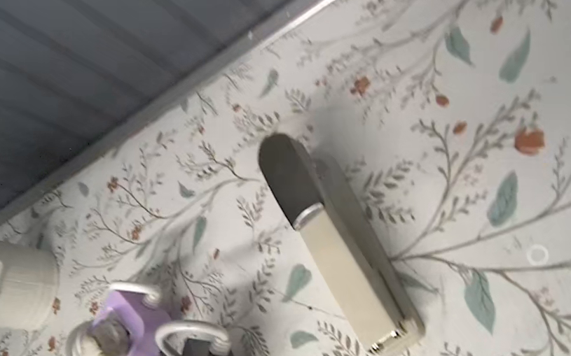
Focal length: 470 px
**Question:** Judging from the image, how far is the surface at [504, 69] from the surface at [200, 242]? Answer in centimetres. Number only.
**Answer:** 26.4

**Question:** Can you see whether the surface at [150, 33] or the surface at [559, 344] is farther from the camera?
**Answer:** surface at [150, 33]

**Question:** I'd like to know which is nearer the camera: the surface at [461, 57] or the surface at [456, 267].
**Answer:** surface at [456, 267]

